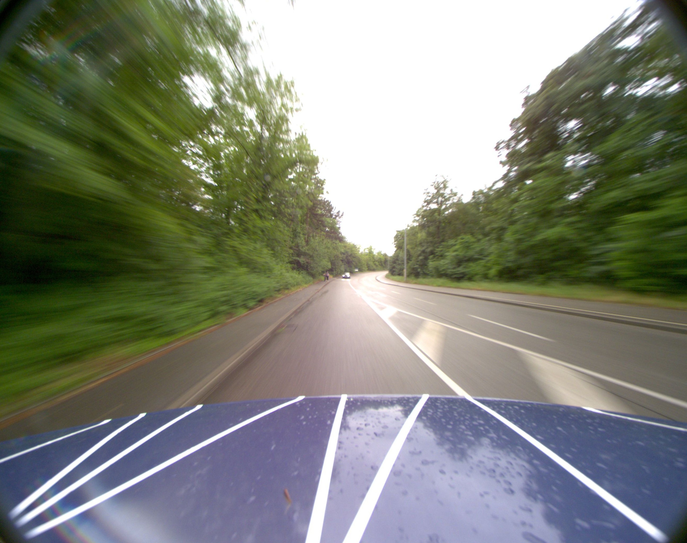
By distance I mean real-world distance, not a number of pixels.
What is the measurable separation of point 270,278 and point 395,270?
177ft

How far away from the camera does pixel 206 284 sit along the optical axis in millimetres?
7732

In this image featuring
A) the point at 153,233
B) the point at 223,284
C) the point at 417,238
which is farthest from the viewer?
the point at 417,238

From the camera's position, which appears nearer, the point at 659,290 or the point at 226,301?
the point at 226,301

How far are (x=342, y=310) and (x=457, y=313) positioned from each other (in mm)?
4636

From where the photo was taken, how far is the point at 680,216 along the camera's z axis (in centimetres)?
771

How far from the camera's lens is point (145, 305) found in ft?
14.4

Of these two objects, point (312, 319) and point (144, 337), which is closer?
point (144, 337)

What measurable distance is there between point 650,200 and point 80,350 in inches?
715

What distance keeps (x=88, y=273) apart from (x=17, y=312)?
0.95 metres

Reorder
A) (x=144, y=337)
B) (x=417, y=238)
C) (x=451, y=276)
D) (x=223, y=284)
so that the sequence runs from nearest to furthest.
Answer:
(x=144, y=337), (x=223, y=284), (x=451, y=276), (x=417, y=238)

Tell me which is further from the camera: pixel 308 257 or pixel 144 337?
pixel 308 257

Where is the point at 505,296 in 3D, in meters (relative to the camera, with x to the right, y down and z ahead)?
(9.56, 1.31, 14.39)

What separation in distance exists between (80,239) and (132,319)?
7.20ft

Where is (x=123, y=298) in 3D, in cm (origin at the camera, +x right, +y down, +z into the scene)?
(-407, 46, 444)

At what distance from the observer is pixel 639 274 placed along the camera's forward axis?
9314mm

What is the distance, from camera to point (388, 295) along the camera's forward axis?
17.0 m

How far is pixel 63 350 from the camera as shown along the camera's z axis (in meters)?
3.39

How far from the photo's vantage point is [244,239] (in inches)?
458

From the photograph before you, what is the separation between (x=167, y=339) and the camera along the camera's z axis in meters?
4.66

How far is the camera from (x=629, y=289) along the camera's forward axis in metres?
9.74

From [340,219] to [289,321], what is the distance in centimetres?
3751

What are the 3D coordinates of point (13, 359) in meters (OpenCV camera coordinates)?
(-3.99, 1.02, 2.90)
